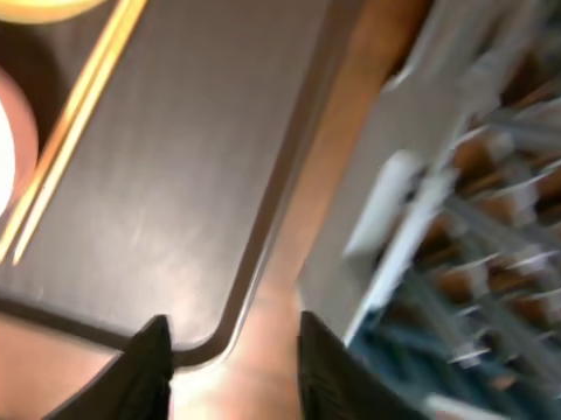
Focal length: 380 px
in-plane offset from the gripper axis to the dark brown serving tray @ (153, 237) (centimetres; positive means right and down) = -5.3, 6.0
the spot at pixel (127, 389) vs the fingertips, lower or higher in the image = lower
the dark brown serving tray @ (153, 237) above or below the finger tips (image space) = above
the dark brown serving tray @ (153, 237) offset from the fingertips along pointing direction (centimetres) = 16.5
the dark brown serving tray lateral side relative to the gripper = left
